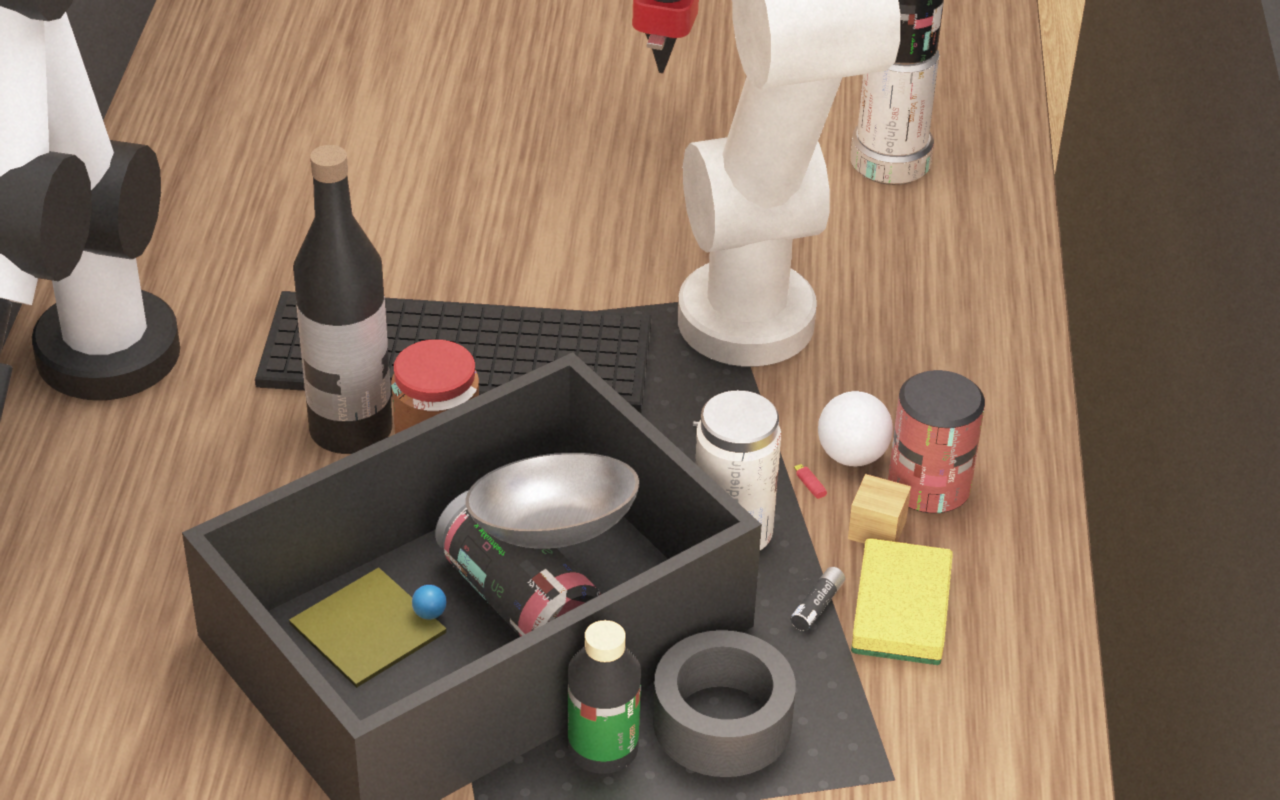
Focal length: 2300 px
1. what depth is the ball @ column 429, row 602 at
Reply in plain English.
Roughly 1.89 m from the viewpoint.
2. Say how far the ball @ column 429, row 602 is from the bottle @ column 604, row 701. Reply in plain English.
I get 0.21 m.
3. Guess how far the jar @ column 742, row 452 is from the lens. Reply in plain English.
1.90 m.
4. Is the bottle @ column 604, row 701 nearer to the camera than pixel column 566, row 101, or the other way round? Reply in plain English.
the bottle @ column 604, row 701
